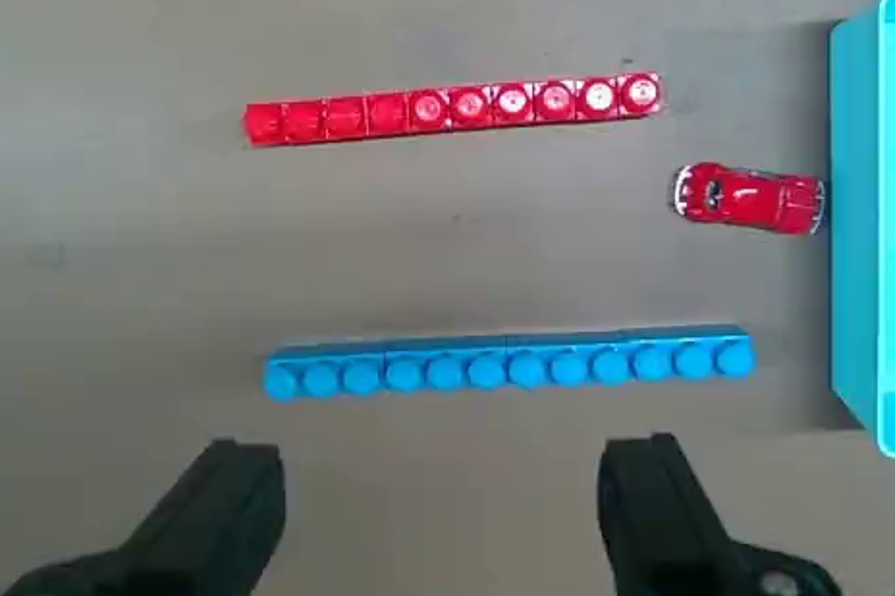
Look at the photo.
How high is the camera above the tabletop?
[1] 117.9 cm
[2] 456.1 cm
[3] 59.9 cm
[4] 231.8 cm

3

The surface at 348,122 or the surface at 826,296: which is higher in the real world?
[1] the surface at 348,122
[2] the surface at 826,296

1

